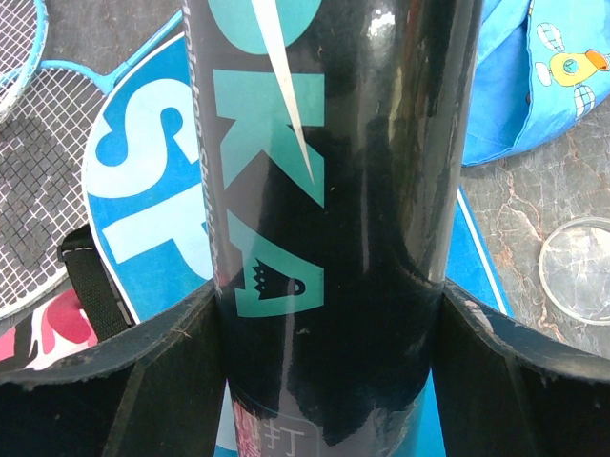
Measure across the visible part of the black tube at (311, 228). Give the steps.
True span ≈ 5.6 cm
Opposite edges: (209, 228), (451, 228)
Span in pixels = 451 − 209 = 242 px
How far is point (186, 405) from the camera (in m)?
0.09
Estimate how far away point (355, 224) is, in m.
0.08
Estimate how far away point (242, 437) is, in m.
0.13
